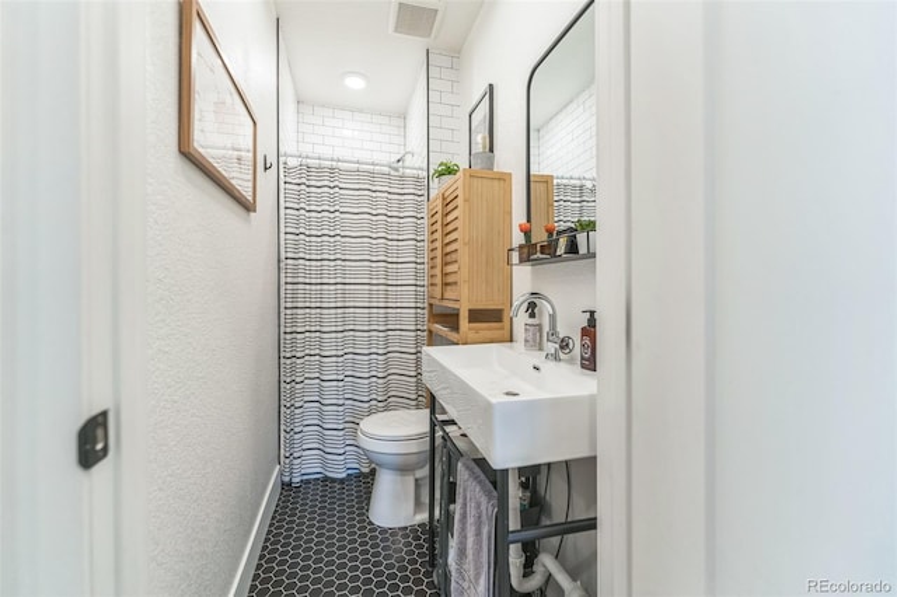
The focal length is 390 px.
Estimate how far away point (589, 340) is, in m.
1.173
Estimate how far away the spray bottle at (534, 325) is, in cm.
155.2
